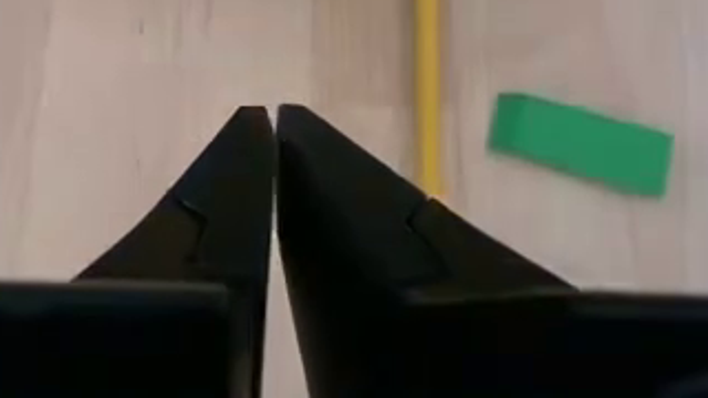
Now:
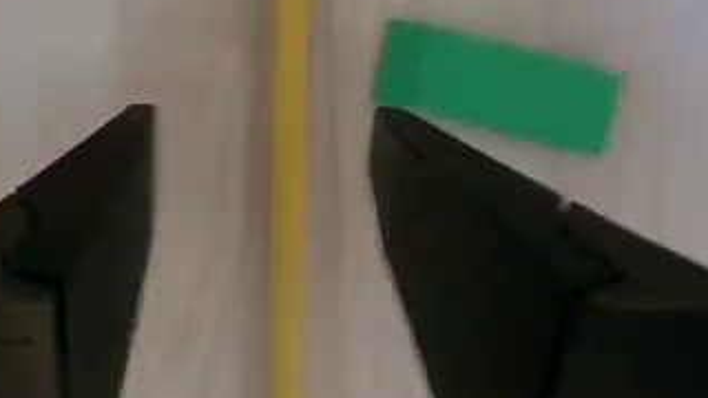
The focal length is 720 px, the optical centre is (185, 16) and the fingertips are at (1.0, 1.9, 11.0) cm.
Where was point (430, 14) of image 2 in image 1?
[527, 90]
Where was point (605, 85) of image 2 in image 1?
[659, 143]
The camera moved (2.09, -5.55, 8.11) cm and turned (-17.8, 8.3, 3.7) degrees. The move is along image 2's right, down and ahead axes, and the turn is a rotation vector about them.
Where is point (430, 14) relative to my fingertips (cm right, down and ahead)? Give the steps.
Same point in image 1: (527, 90)
Lens distortion: small
Without the rotation = (527, 90) rotated by (17.8, -8.3, -3.7) degrees = (408, -153)
Parallax in y = -153 - 14 = -167 px
Pixels from centre = -153 - 16 = -169 px
Depth = (focal length * move down - pixels from centre * move ahead) / parallax = (720 * (-5.55) - (-169) * 8.11) / (-167) = (-3996 - (-1370.59)) / (-167) = -2625.41 / (-167) = 15.7 cm
Right of the camera = (x - centre x) * depth / focal length = (430 - 185) * 15.7 / 720 = 5.3 cm
Down from the camera = (y - centre y) * depth / focal length = (14 - 16) * 15.7 / 720 = 0.0 cm
From the fingertips = (right, down, depth) - fingertips = (5.3, 0.0, 15.7) - (1.0, 1.9, 11.0) = (4.3, -1.9, 4.7) cm
Is that point where the fingertips would close? no
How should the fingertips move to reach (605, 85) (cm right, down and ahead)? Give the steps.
Same point in image 1: (659, 143)
Lens distortion: small
Without the rotation = (659, 143) rotated by (17.8, -8.3, -3.7) degrees = (521, -109)
Parallax in y = -109 - 85 = -194 px
Pixels from centre = -109 - 16 = -125 px
Depth = (focal length * move down - pixels from centre * move ahead) / parallax = (720 * (-5.55) - (-125) * 8.11) / (-194) = (-3996 - (-1013.75)) / (-194) = -2982.25 / (-194) = 15.4 cm
Right of the camera = (x - centre x) * depth / focal length = (605 - 185) * 15.4 / 720 = 9.0 cm
Down from the camera = (y - centre y) * depth / focal length = (85 - 16) * 15.4 / 720 = 1.5 cm
From the fingertips = (right, down, depth) - fingertips = (9.0, 1.5, 15.4) - (1.0, 1.9, 11.0) = (8.0, -0.4, 4.4) cm
Is that point where the fingertips would close? no
